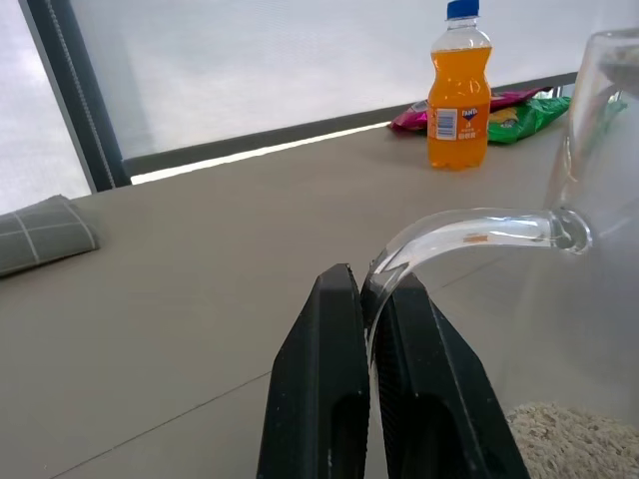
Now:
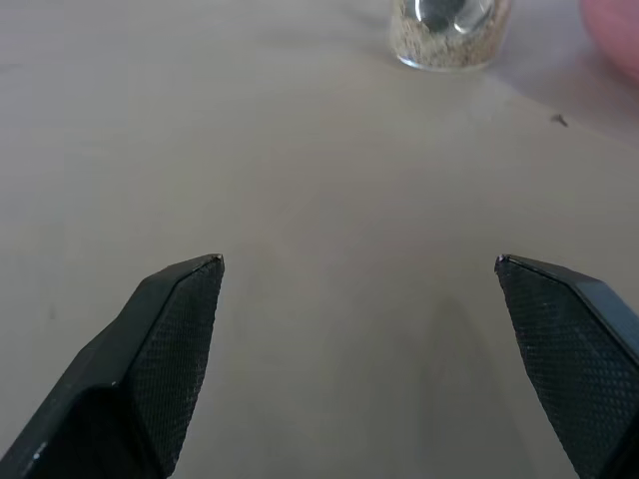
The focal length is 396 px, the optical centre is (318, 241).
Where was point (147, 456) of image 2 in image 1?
on the gripper
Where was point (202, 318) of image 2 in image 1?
on the gripper
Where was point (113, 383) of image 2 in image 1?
on the gripper
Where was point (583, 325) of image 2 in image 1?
on the gripper
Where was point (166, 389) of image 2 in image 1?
on the gripper
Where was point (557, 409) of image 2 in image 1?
on the gripper
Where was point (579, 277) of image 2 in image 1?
on the gripper
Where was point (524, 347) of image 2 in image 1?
on the gripper
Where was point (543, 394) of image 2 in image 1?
on the gripper
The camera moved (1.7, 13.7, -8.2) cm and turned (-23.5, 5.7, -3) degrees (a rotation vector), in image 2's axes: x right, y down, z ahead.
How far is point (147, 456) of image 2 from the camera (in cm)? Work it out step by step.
Match in image 1: it moves with the camera, so can't triangulate
Depth ≈ 6.2 cm
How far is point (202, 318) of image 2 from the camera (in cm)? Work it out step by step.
Match in image 1: it moves with the camera, so can't triangulate
Depth ≈ 8.4 cm
